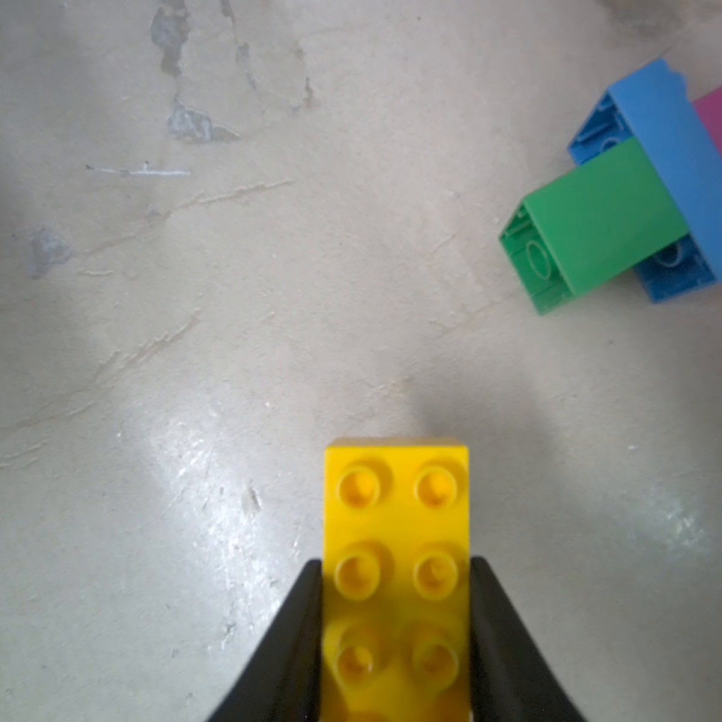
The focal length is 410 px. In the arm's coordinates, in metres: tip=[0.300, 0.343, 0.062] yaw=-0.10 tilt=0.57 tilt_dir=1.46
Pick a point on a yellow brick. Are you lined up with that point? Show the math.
Yellow brick: at (394, 645)
Spot straight below the gripper: (400, 588)
Gap right in the image ≈ -0.001 m
Gap up in the image ≈ -0.005 m
Image right, in the arm's axes = (cos(yaw), sin(yaw)) = (cos(-0.10), sin(-0.10)) = (0.995, -0.100)
Image up, in the arm's axes = (-sin(yaw), cos(yaw)) = (0.100, 0.995)
Move = gap right × image right + gap up × image up = -0.001 × (0.995, -0.100) + (-0.005) × (0.100, 0.995) = (-0.001, -0.005) m
New position = tip + move = (0.300, 0.343) + (-0.001, -0.005) = (0.299, 0.338) m
Distance to move = √((-0.001)² + (-0.005)²) = 0.005 m
Lined up (within 0.02 m)? 0.005 < 0.02, so yes
